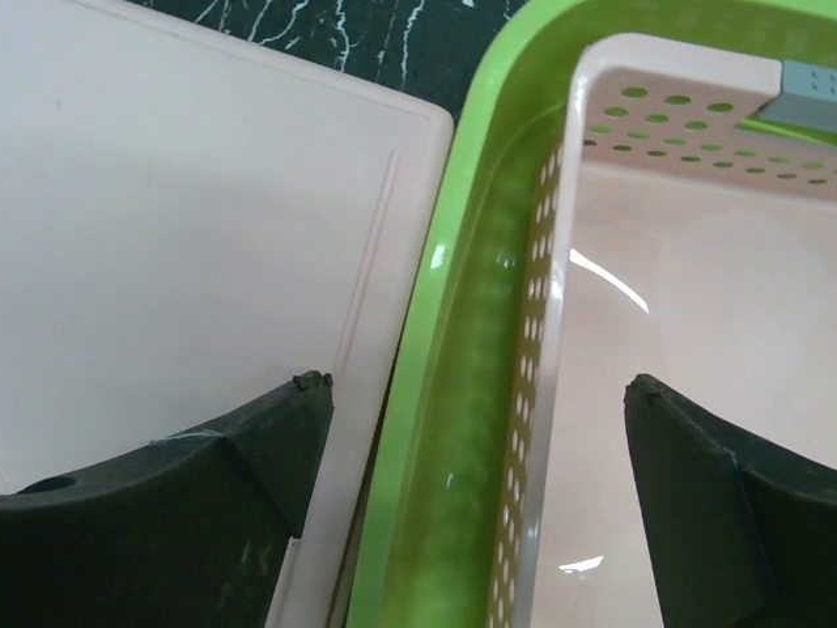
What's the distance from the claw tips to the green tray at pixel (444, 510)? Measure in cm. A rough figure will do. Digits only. 11
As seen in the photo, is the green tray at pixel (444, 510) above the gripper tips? no
